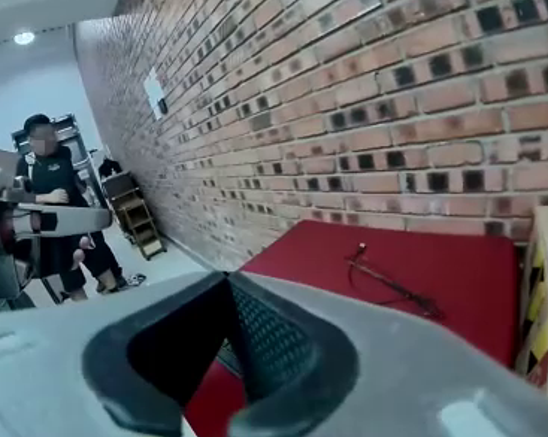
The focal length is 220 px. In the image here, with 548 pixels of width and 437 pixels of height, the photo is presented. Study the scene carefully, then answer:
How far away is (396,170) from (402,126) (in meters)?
0.112

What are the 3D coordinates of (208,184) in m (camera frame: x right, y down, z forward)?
(-0.376, -0.190, 1.259)

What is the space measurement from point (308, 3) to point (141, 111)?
171.3 centimetres

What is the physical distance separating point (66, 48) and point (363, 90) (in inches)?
241.85

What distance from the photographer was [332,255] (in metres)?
0.606

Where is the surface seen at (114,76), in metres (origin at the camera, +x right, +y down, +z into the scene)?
(-1.725, -1.488, 1.743)

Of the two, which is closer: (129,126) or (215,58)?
(215,58)

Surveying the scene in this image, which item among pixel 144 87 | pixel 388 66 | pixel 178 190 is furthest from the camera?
pixel 178 190

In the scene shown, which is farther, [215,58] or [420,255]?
[215,58]

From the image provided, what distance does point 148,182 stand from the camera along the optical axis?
237.1 centimetres

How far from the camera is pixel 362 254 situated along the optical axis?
22.59 inches

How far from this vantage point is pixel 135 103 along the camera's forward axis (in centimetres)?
158.9

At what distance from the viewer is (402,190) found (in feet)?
1.804

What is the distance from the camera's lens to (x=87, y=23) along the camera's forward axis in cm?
178.1

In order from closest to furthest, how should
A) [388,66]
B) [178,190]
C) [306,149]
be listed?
[388,66] < [306,149] < [178,190]

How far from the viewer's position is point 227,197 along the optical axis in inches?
46.20

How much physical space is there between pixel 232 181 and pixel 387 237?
0.720 metres

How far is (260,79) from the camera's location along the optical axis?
0.644 m

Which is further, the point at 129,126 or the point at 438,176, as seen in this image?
the point at 129,126

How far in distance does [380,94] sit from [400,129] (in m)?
0.092

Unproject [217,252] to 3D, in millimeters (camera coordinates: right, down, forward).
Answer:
(-412, 264, 1678)

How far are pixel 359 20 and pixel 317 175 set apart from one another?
0.445 metres

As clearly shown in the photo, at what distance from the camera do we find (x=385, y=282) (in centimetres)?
46.5
